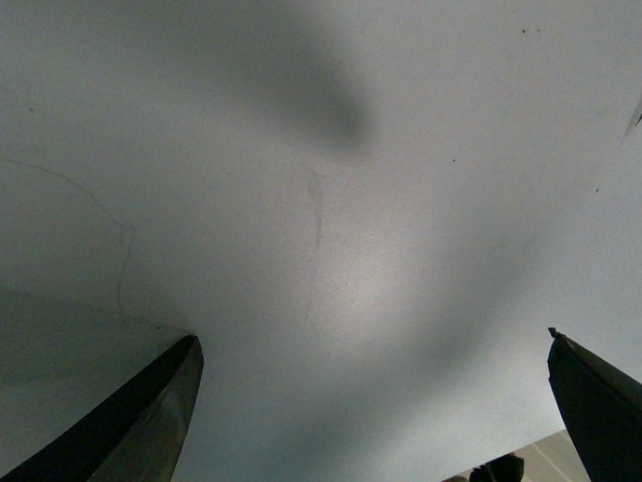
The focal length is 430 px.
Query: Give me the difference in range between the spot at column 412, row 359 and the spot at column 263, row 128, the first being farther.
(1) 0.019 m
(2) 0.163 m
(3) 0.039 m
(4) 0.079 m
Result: 4
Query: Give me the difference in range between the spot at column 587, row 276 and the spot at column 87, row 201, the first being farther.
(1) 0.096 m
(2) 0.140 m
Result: 2
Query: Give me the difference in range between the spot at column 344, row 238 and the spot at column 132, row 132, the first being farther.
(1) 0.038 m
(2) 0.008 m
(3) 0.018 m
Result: 1
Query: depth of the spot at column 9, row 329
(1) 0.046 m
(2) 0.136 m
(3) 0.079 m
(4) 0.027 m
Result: 3
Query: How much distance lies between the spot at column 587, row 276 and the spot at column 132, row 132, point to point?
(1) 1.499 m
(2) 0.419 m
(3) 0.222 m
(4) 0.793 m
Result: 3
